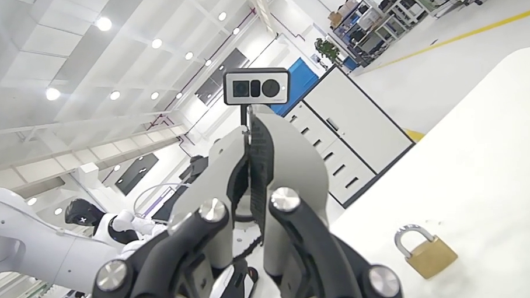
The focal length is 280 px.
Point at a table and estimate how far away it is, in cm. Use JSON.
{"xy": [499, 131], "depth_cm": 37.6}
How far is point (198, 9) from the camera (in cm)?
511.7
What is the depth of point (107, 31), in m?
3.897
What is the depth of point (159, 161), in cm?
592.5
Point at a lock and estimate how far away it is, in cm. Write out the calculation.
Pixel: (426, 253)
Edge pixels: (408, 264), (435, 235)
Apparent span = sqrt((435 - 408)**2 + (264 - 235)**2) = 40 px
Physical span ~ 4.3 cm
Distance = focal length * physical span / apparent span = 280 * 4.3 / 40 = 30.1 cm
